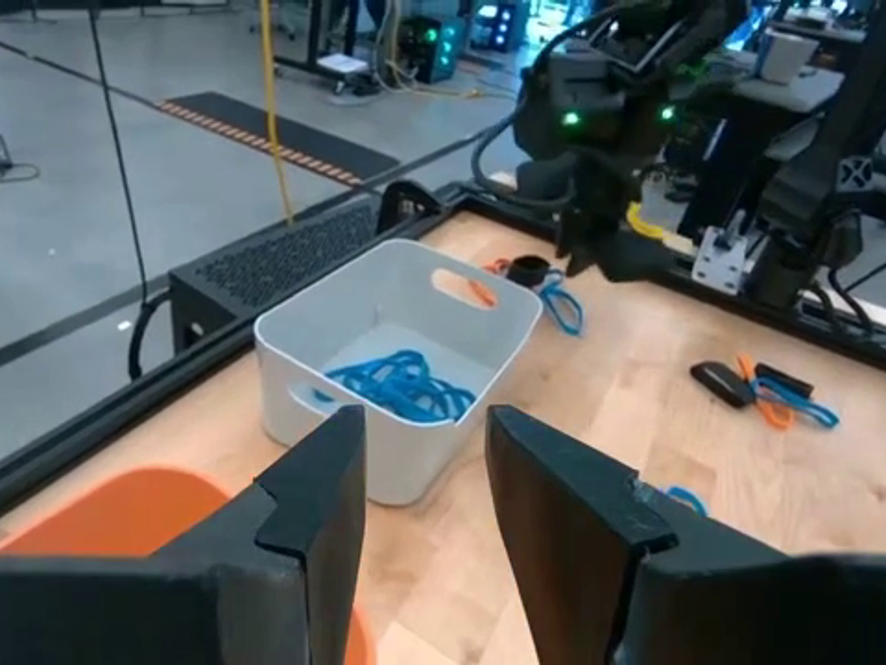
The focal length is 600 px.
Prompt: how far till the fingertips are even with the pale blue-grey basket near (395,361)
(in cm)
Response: 34.9 cm

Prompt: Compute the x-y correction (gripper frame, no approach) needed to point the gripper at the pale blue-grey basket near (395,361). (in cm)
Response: 0.7 cm right, 12.6 cm down

